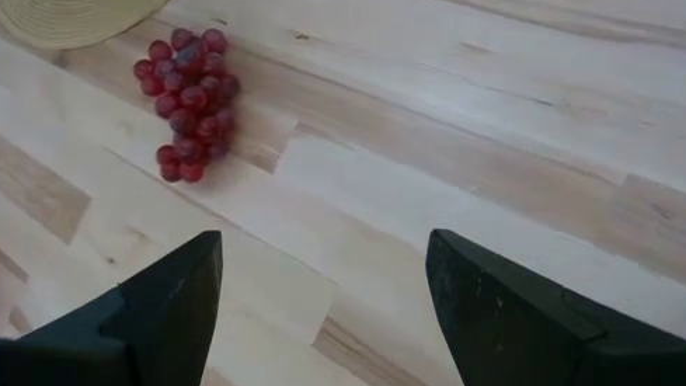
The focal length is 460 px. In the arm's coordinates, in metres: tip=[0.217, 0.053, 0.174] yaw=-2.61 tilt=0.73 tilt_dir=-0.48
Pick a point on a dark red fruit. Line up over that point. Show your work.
Dark red fruit: pixel (215, 38)
Where the gripper would land: (438, 273)
Offset right in the picture ≈ -0.152 m
Offset up in the picture ≈ 0.181 m
Picture right, in the arm's axes = (cos(yaw), sin(yaw)) = (cos(-2.61), sin(-2.61)) = (-0.862, -0.507)
Picture up, in the arm's axes = (-sin(yaw), cos(yaw)) = (0.507, -0.862)
Move = offset right × picture right + offset up × picture up = -0.152 × (-0.862, -0.507) + 0.181 × (0.507, -0.862) = (0.223, -0.079) m
Target = tip + move = (0.217, 0.053) + (0.223, -0.079) = (0.440, -0.026) m
Distance to move = √(0.223² + (-0.079)²) = 0.237 m
Lined up already (within 0.02 m)? 0.237 ≥ 0.02, so no
